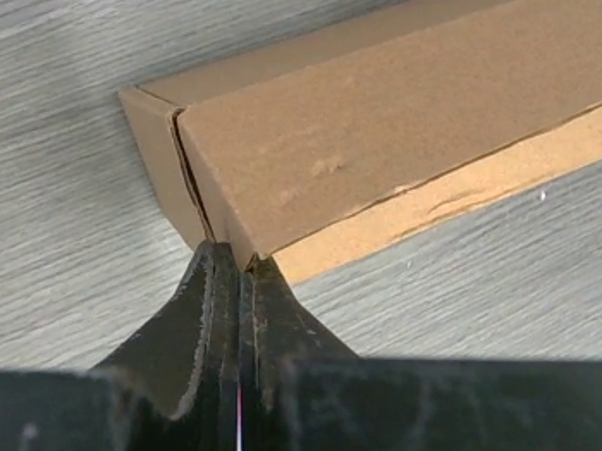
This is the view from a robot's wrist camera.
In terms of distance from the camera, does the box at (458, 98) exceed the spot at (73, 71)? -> Nope.
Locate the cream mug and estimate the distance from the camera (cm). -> Not in frame.
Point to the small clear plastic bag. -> Not in view.
